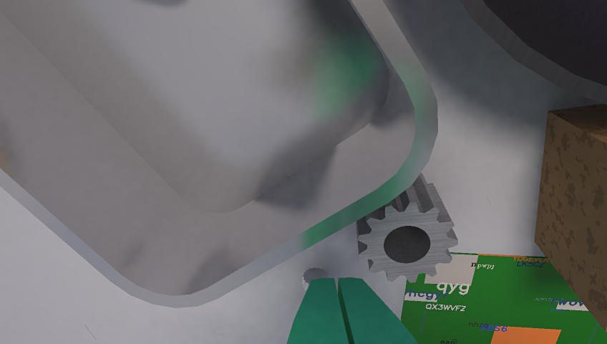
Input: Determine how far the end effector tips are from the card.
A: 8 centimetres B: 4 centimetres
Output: A: 8 centimetres
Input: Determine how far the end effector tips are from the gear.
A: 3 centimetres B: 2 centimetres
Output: A: 3 centimetres
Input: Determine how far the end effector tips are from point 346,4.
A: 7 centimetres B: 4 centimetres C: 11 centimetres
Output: A: 7 centimetres
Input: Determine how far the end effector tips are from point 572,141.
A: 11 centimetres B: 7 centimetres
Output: B: 7 centimetres
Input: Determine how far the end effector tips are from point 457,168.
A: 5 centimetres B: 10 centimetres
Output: A: 5 centimetres
